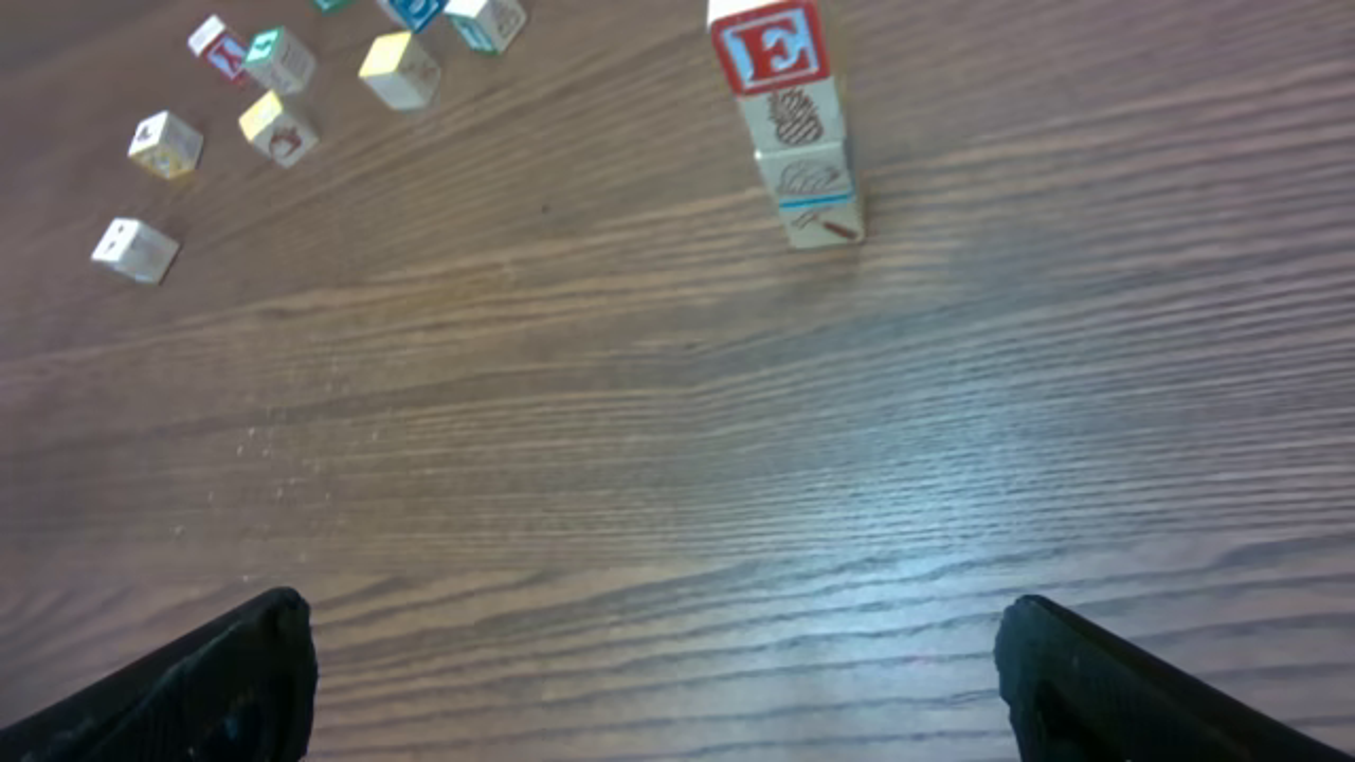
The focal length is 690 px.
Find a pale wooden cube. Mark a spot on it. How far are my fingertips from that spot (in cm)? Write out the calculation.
Where the fingertips would meet: at (669, 629), depth ≈ 9.5 cm
Pale wooden cube: at (138, 250), depth ≈ 44.5 cm
Forward = object depth - fingertip depth = 44.5 - 9.5 = 35.0 cm
Right of the fingertips ≈ -34.8 cm
Down from the fingertips ≈ -11.8 cm
Straight-line distance = sqrt(forward^2 + right^2 + down^2) = sqrt(35.0^2 + (-34.8)^2 + (-11.8)^2) = 50.7 cm
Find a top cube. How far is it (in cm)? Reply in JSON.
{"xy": [754, 62], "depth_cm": 19.8}
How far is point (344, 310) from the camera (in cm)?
37.9
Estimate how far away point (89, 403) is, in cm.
43.5
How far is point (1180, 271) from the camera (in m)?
0.229
